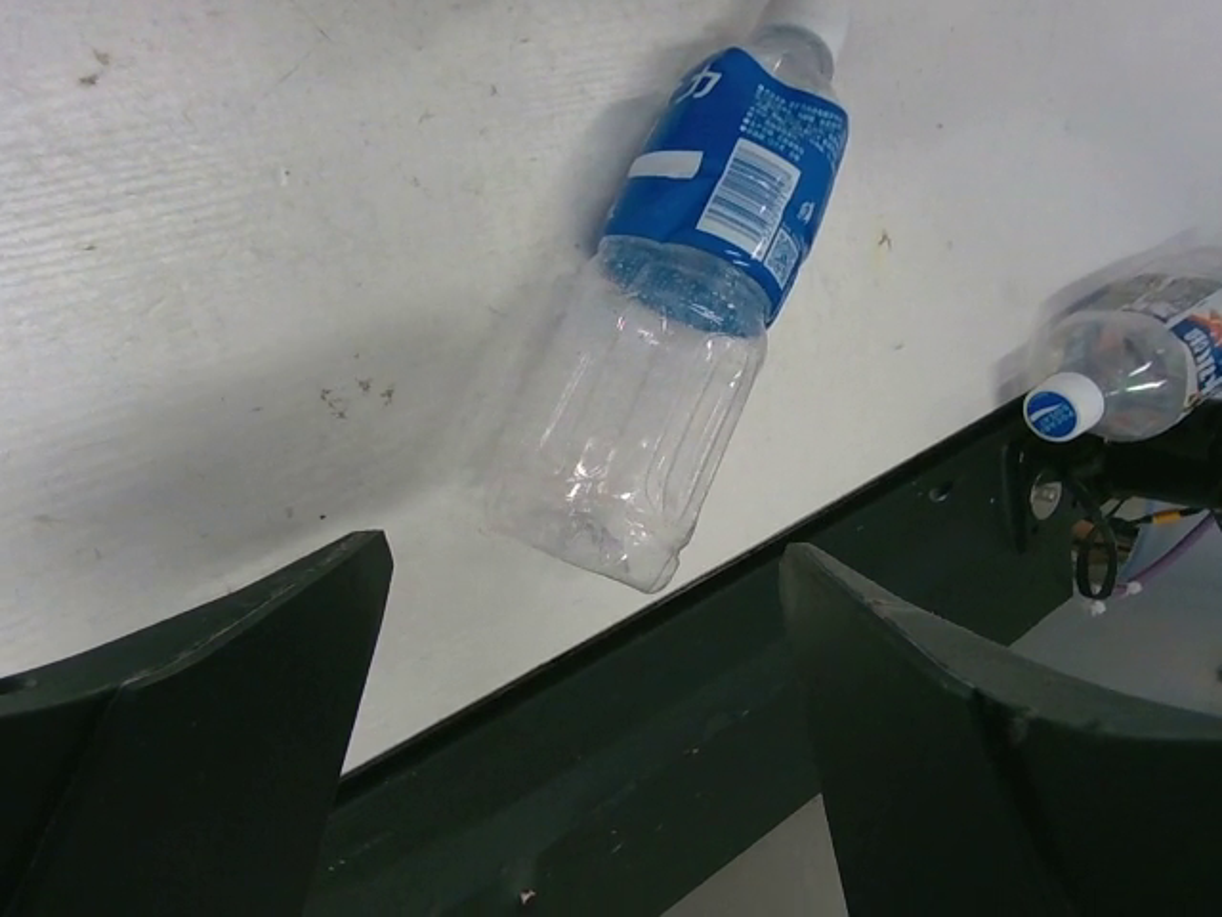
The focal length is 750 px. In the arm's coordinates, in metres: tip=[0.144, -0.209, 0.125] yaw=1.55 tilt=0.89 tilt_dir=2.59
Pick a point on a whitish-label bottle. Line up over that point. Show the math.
Whitish-label bottle: at (1131, 363)
Where the gripper would land: (412, 474)
Error right in the picture: about 0.337 m
Error up in the picture: about 0.037 m
Picture right, in the arm's axes = (cos(yaw), sin(yaw)) = (cos(1.55), sin(1.55)) = (0.021, 1.000)
Picture up, in the arm's axes = (-sin(yaw), cos(yaw)) = (-1.000, 0.021)
Move = error right * picture right + error up * picture up = 0.337 * (0.021, 1.000) + 0.037 * (-1.000, 0.021) = (-0.030, 0.338) m
Target = tip + move = (0.144, -0.209) + (-0.030, 0.338) = (0.114, 0.129) m
Length of the move = sqrt((-0.030)^2 + 0.338^2) = 0.339 m
Lined up before the move (within 0.02 m)? 0.339 >= 0.02, so no
